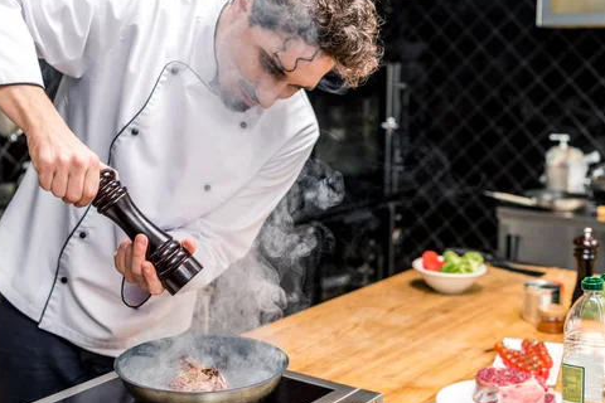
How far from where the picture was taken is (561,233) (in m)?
3.99

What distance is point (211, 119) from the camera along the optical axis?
184cm

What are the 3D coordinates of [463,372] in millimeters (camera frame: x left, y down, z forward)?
(-381, 405, 1882)

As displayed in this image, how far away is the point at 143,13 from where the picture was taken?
1788mm

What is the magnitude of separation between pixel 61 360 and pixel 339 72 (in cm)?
94

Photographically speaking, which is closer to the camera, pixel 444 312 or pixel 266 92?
pixel 266 92

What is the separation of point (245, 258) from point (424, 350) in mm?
525

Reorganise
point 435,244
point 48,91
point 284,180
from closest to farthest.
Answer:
point 284,180
point 48,91
point 435,244

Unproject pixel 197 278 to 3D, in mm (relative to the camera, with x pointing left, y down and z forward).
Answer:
(249, 184, 1865)

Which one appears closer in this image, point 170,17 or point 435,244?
point 170,17

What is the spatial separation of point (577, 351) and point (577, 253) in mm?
798

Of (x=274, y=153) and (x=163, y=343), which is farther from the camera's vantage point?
(x=274, y=153)

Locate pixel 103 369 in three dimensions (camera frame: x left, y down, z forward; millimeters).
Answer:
(486, 412, 1923)

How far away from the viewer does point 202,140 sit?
185 cm

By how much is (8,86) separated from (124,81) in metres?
0.45

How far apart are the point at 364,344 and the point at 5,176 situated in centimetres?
226

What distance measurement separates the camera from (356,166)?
178 inches

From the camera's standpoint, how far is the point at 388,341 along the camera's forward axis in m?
2.10

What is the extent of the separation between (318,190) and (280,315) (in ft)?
6.97

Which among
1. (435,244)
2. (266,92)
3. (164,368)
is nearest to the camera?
(164,368)

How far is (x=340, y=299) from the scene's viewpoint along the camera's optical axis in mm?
2460

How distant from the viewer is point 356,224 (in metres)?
4.31

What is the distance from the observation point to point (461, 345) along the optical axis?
2080 millimetres
